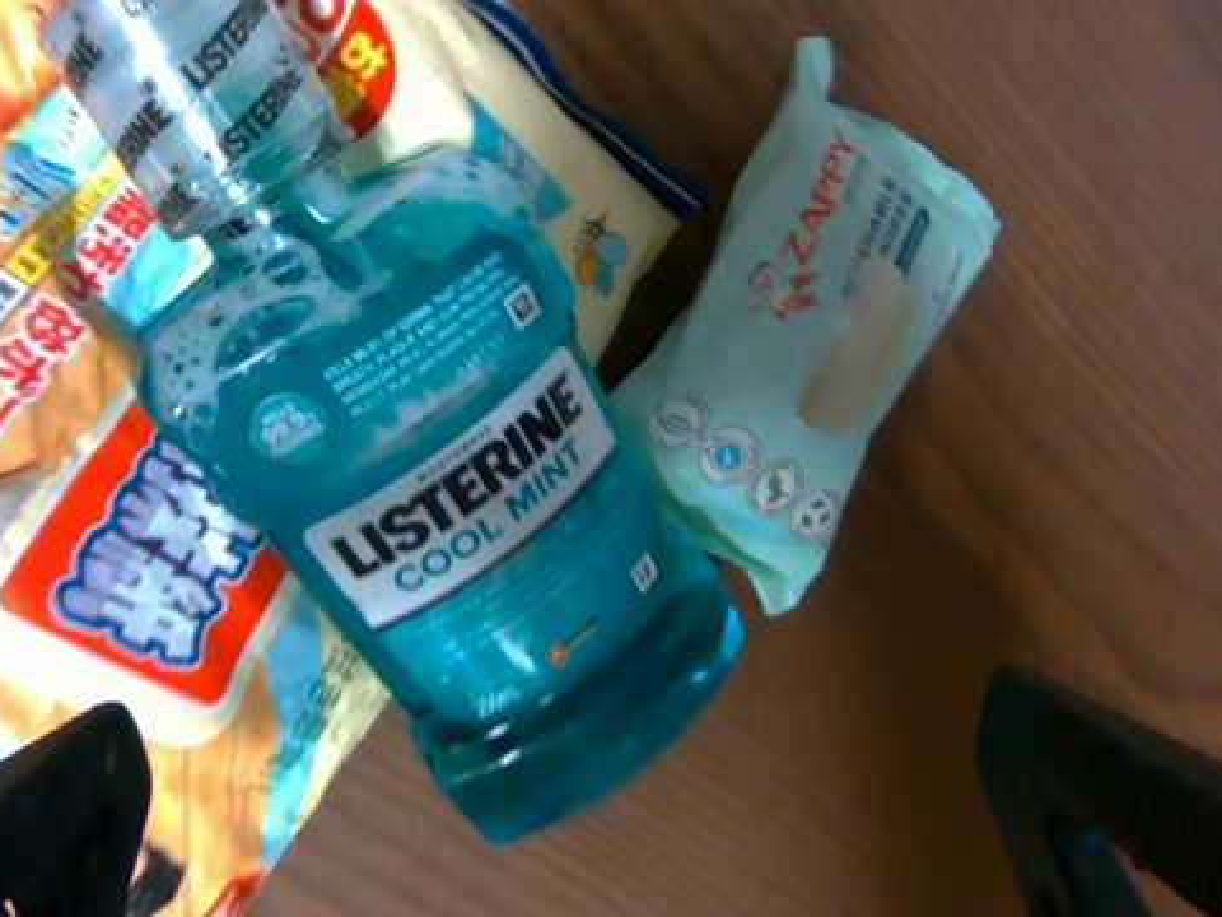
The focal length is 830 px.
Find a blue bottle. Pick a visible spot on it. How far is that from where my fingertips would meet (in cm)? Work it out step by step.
Where the fingertips would meet: at (535, 758), depth ≈ 9.5 cm
Blue bottle: at (367, 383), depth ≈ 11.9 cm
Ahead = object depth − fingertip depth = 11.9 − 9.5 = 2.4 cm
Right of the fingertips ≈ -2.4 cm
Down from the fingertips ≈ -4.5 cm
Total distance = √(ahead² + right² + down²) = √(2.4² + (-2.4)² + (-4.5)²) = 5.6 cm
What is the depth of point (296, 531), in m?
0.127
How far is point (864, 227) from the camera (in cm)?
18.2
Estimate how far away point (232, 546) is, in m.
0.145
